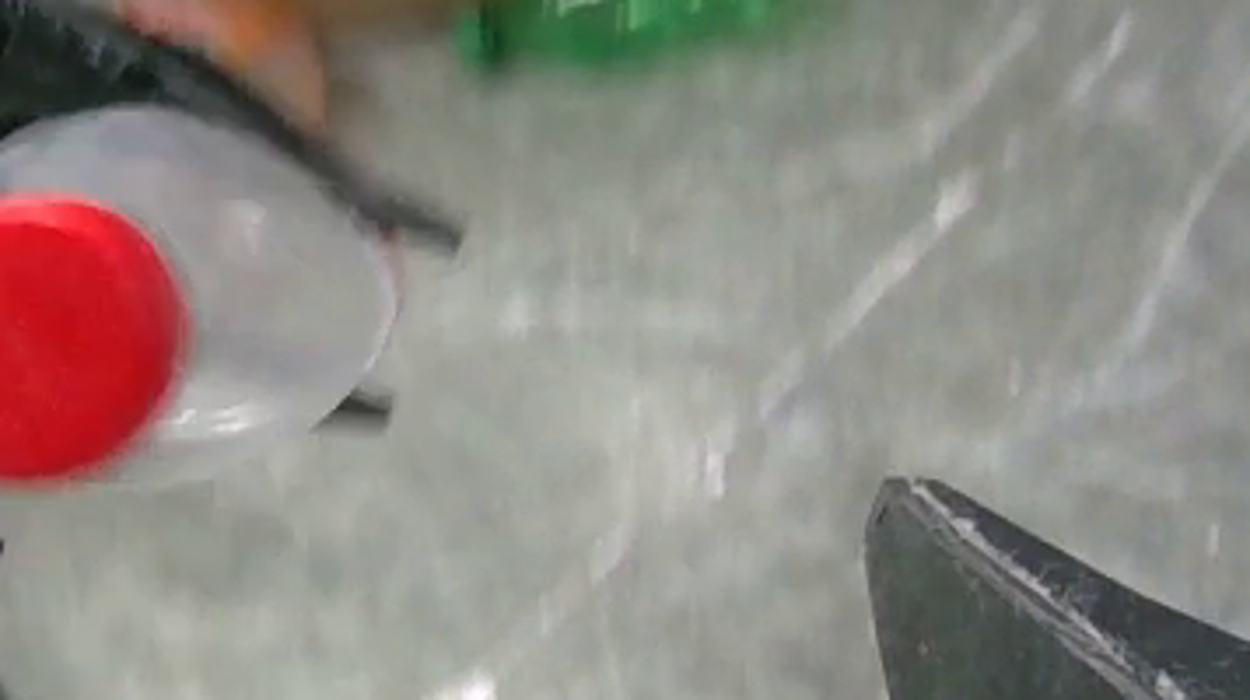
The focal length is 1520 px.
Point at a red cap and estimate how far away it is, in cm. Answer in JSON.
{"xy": [22, 299], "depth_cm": 18.9}
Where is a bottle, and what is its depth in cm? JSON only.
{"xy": [138, 299], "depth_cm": 19.2}
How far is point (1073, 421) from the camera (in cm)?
57.1
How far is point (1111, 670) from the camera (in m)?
0.093
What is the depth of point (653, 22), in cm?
70.8
